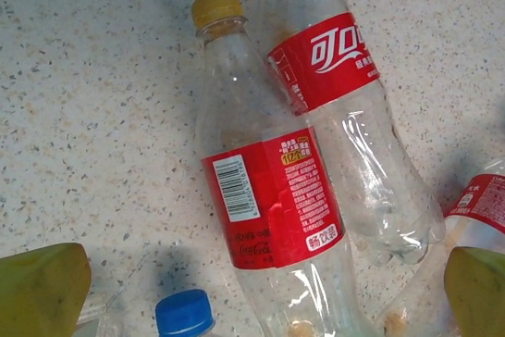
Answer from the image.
Is the statement 'the blue-capped bottle at (185, 317) is to the left of the gripper, as the camera sees it' true or false?
=> true
On which side should I place a label so it stays clear of the red-capped bottle at (335, 87), right or left?
=> left
Reading across the image the way English is read, which one comes later, the blue-capped bottle at (185, 317) or the yellow-capped bottle at (270, 208)?
=> the yellow-capped bottle
If you read the image row by row starting at the top edge, which of the yellow-capped bottle at (270, 208) or the red-capped bottle at (335, 87) comes up first?
=> the red-capped bottle
Quick one, camera's view: which side of the red-capped bottle at (335, 87) is closer to the gripper, right or left?
=> left
